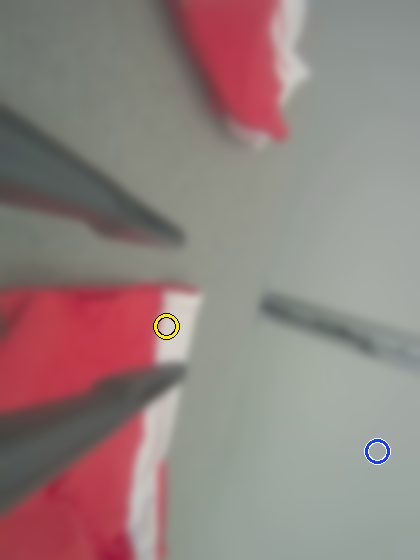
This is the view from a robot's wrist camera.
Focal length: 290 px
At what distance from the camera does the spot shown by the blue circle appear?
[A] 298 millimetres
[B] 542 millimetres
B
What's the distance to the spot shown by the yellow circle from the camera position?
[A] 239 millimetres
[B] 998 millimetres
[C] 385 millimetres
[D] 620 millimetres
A
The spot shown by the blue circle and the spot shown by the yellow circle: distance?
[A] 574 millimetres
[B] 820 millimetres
A
